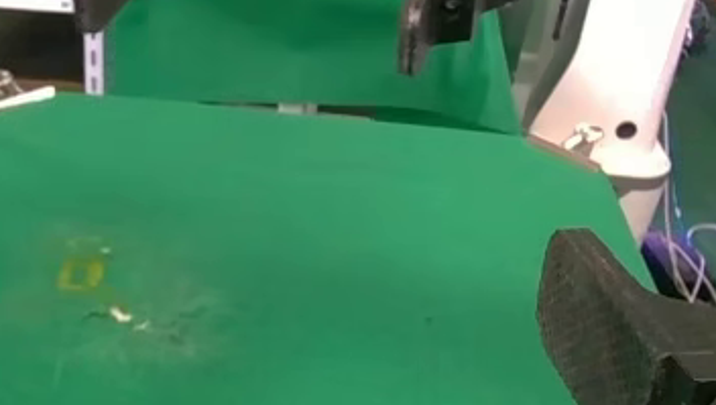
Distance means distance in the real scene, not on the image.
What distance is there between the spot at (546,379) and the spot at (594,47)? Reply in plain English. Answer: Roughly 1.41 metres.
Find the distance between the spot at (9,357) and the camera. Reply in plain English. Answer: Its depth is about 0.53 metres.
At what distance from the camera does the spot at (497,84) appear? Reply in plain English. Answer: 1.31 metres, roughly.
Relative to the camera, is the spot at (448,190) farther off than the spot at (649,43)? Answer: no
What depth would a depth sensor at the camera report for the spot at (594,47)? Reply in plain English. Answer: The depth is 1.90 metres.
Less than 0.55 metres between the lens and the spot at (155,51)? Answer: no
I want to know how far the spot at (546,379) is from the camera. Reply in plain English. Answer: I'd estimate 0.60 metres.
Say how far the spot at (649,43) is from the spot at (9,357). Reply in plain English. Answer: It's about 1.62 metres.
